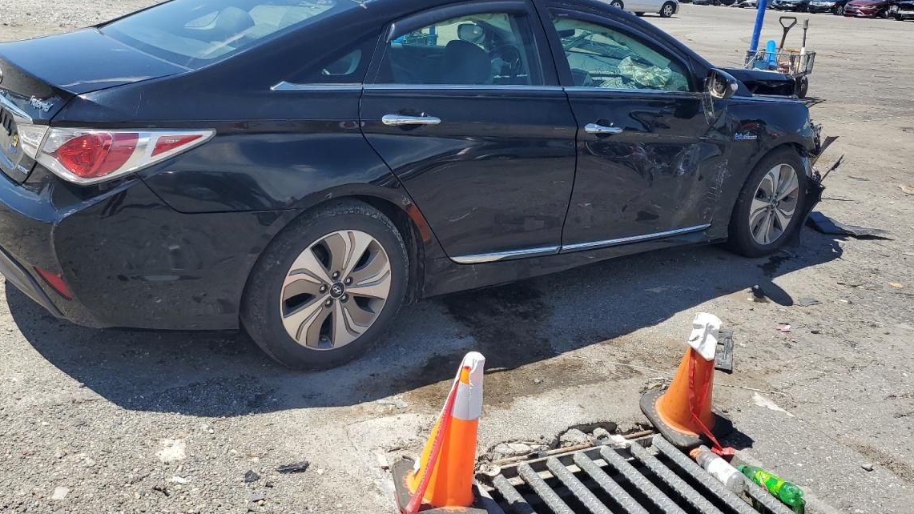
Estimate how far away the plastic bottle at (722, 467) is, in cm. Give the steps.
Edge pixels: (693, 449), (745, 490)
Physical size ≈ 25.9 cm
Size in pixels = √((745 - 693)² + (490 - 449)²) = 66 px
Focal length ≈ 800 px
Distance = focal length · physical size / size in pixels = 800 · 25.9 / 66 = 313.9 cm
